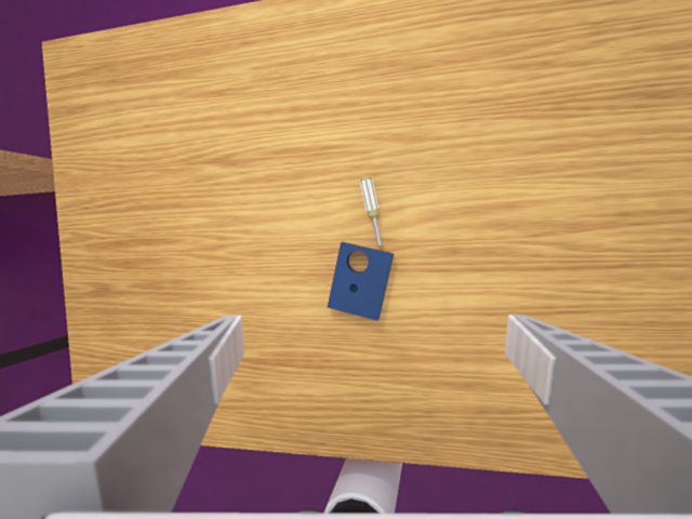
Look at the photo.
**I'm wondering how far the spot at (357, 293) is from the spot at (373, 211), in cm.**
10.4 cm.

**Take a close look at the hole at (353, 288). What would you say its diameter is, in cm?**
1.1 cm.

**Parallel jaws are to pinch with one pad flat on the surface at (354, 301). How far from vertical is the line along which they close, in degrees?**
0°.

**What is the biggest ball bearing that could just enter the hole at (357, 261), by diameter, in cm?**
2.7 cm.

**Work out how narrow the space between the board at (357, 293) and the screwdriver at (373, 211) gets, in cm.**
0.5 cm.

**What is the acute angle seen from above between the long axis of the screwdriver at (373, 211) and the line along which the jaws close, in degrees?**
77°.

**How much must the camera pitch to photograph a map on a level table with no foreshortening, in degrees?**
14°.

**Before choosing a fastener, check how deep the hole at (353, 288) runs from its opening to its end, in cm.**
0.8 cm.

